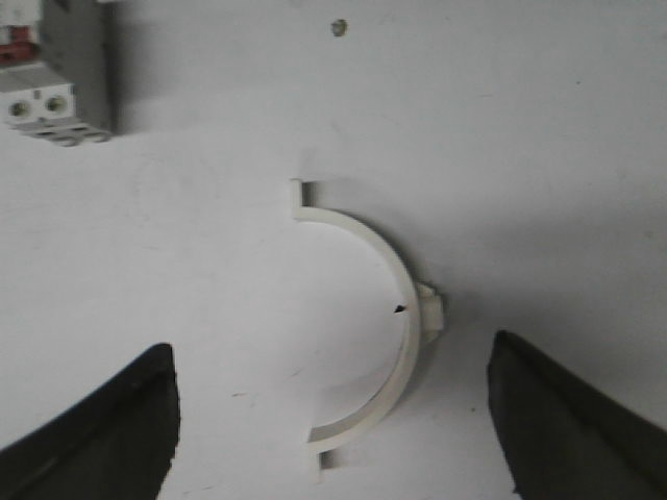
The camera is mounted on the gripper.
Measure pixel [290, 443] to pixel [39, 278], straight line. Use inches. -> Approximately 6.5 inches
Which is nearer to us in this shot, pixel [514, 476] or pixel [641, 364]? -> Pixel [514, 476]
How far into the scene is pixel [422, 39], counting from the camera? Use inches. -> Approximately 11.3 inches
